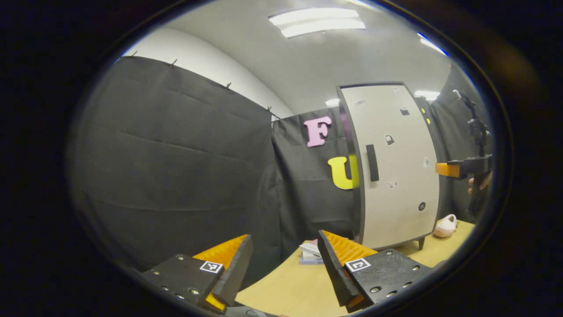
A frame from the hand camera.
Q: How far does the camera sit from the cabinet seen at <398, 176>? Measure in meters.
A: 0.387
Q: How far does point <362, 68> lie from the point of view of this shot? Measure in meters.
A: 1.560
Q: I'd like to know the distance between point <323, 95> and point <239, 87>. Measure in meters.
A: 1.751
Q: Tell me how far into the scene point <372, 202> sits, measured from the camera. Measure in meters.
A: 0.416
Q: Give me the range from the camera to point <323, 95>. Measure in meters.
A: 2.497
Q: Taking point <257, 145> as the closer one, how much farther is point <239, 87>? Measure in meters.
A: 0.361
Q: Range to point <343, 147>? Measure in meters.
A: 1.090
